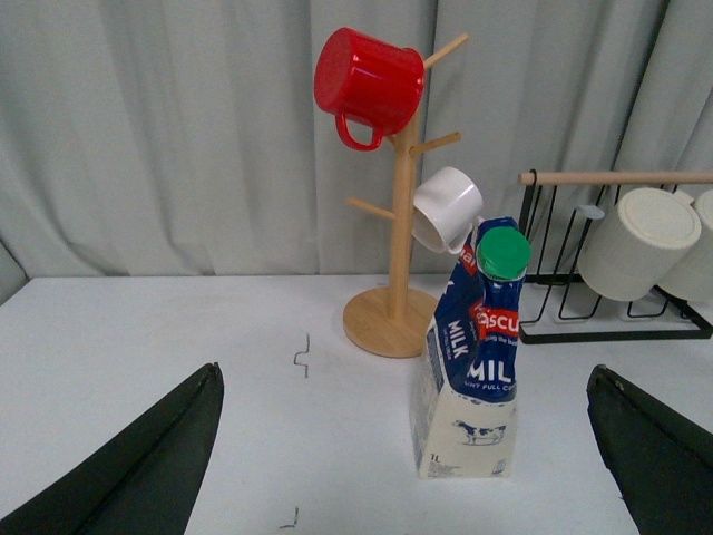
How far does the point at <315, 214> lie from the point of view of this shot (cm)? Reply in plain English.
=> Relative to the camera, the point at <315, 214> sits at a depth of 55.0 cm.
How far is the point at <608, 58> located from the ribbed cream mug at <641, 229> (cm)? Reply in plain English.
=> As the crow flies, the point at <608, 58> to the ribbed cream mug at <641, 229> is 18.5 cm.
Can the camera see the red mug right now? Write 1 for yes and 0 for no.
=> 1
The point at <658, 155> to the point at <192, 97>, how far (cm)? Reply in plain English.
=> The vector from the point at <658, 155> to the point at <192, 97> has a length of 52.3 cm.
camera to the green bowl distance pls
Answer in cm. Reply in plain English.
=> I don't see the green bowl anywhere in the frame.
